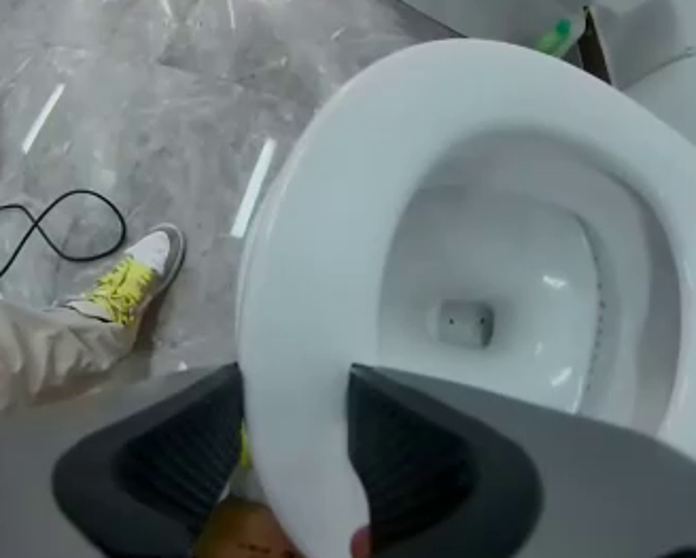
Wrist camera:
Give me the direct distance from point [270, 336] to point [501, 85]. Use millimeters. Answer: 150 millimeters
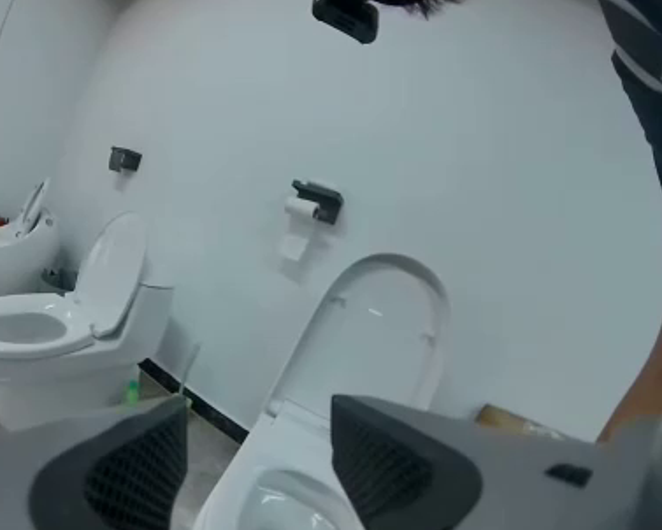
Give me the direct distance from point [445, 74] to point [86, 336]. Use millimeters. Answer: 1539 millimeters
